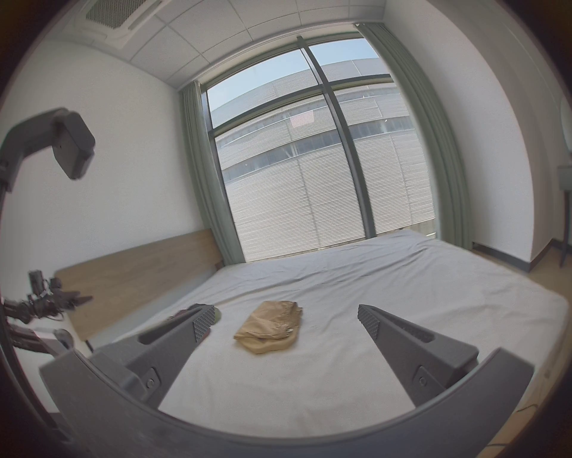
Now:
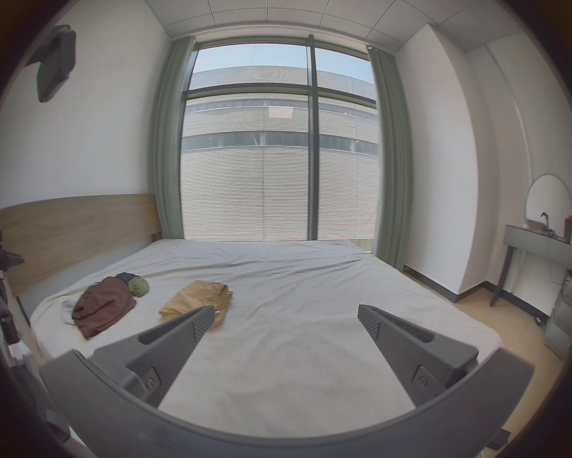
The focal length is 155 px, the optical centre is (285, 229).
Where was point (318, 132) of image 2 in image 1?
[346, 125]
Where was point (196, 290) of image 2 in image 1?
[266, 311]
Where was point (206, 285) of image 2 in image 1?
[275, 304]
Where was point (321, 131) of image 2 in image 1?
[348, 123]
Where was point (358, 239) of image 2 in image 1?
[418, 223]
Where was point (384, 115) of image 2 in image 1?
[402, 83]
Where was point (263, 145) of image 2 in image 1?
[296, 155]
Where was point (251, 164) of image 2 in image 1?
[291, 177]
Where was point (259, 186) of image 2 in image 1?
[304, 194]
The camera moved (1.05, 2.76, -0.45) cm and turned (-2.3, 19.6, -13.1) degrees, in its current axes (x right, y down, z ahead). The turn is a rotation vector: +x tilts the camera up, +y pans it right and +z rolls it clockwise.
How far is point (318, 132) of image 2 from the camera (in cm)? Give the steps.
Same point in image 1: (346, 125)
Lens distortion: too large to triangulate
Depth by eye: about 135.9 cm
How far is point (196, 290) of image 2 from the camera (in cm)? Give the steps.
Same point in image 1: (266, 311)
Lens distortion: too large to triangulate
Depth by eye: about 57.2 cm
